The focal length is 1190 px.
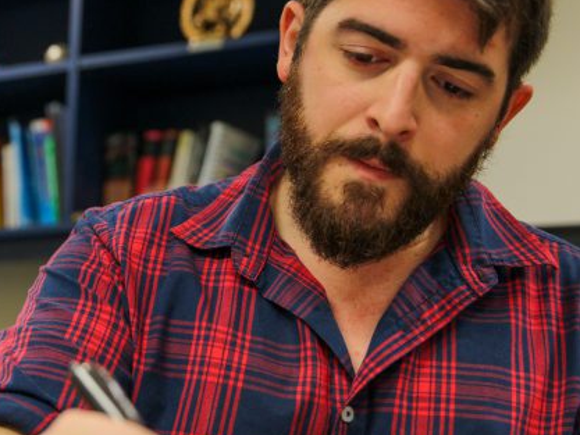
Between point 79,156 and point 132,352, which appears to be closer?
point 132,352

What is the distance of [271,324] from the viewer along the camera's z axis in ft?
3.84

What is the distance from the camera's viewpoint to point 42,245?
2.99 metres

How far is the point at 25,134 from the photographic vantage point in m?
2.98

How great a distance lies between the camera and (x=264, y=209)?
4.15ft

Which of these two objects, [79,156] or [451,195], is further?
[79,156]

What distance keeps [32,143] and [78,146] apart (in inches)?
6.2

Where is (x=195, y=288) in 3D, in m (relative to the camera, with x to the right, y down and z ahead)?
(-0.09, 0.07, 1.19)

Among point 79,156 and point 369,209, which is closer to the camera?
point 369,209

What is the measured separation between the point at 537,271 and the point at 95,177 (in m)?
1.85

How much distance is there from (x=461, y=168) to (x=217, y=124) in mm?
1611

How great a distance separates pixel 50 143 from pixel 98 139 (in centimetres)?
12

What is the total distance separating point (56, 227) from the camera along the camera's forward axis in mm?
2807

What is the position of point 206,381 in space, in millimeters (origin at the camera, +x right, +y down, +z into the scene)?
(-80, 157, 1130)

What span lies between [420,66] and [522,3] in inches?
5.9

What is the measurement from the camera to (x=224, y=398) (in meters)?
1.12

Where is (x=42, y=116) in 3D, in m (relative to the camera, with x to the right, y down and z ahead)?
(-0.68, -0.28, 3.24)

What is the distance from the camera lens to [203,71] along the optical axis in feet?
9.71

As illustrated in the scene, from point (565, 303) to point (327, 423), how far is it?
28 cm

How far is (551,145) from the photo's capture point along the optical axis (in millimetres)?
2875

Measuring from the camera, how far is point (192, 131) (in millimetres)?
3048
